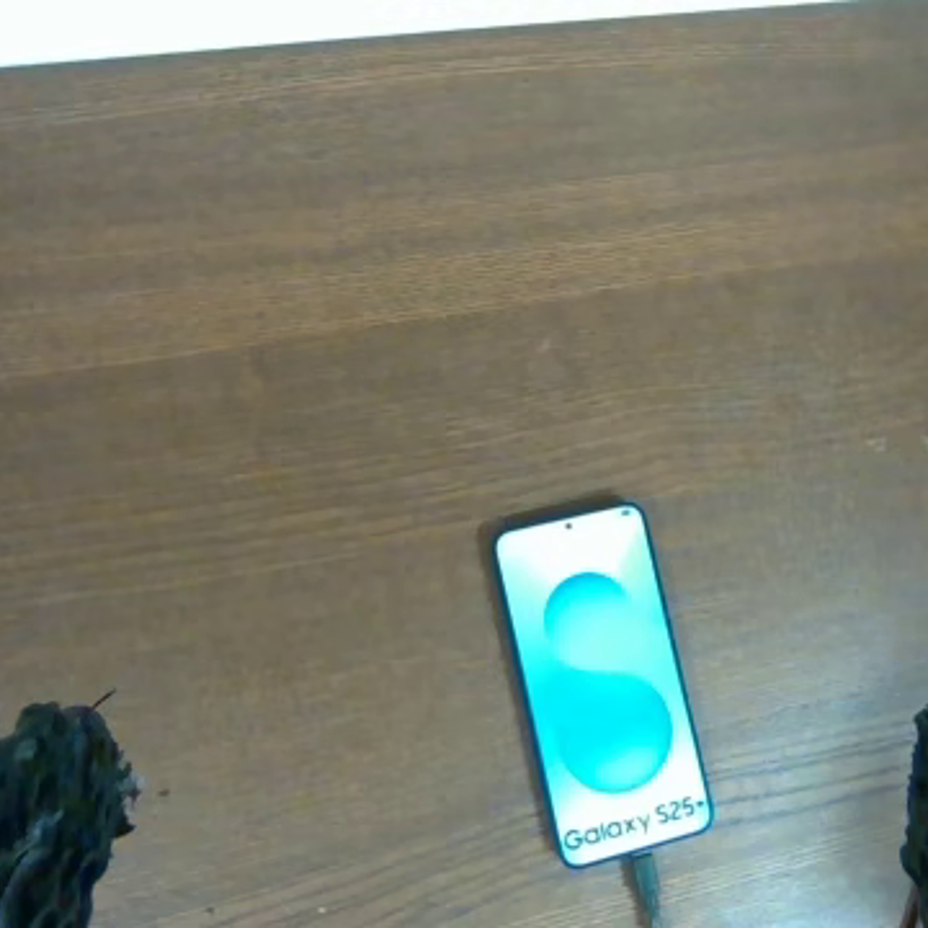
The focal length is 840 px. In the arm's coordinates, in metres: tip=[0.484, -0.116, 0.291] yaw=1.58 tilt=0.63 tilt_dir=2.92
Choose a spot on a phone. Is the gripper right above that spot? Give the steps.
Phone: at (622, 772)
Where the gripper would land: (420, 639)
Gap right in the picture ≈ 0.094 m
Gap up in the picture ≈ -0.060 m
Picture right, in the arm's axes = (cos(yaw), sin(yaw)) = (cos(1.58), sin(1.58)) = (-0.009, 1.000)
Picture up, in the arm's axes = (-sin(yaw), cos(yaw)) = (-1.000, -0.009)
Move = gap right × picture right + gap up × picture up = 0.094 × (-0.009, 1.000) + (-0.060) × (-1.000, -0.009) = (0.059, 0.095) m
New position = tip + move = (0.484, -0.116) + (0.059, 0.095) = (0.543, -0.021) m
Distance to move = √(0.059² + 0.095²) = 0.112 m
Lined up (within 0.02 m)? 0.112 ≥ 0.02, so no
